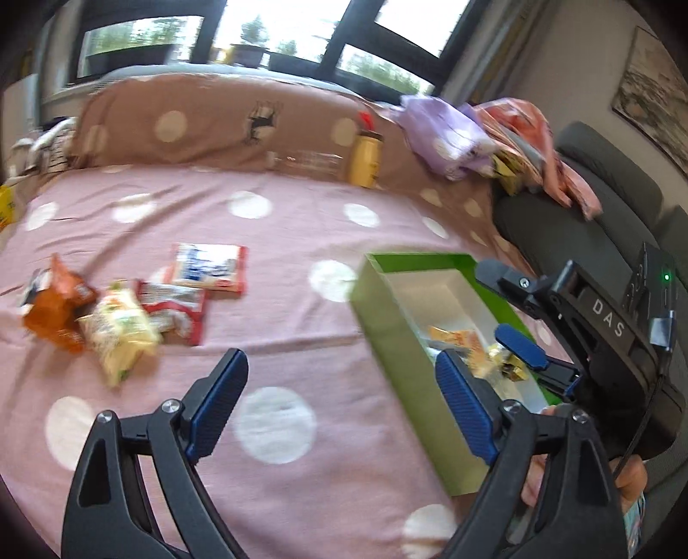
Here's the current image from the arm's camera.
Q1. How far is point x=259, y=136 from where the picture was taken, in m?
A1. ~0.49 meters

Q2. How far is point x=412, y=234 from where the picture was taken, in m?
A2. ~0.50 meters

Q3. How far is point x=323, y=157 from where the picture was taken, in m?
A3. ~0.55 meters

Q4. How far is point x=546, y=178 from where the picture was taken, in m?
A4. ~0.64 meters

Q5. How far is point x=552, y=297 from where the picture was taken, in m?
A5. ~0.09 meters

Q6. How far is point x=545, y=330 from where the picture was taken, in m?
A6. ~0.49 meters

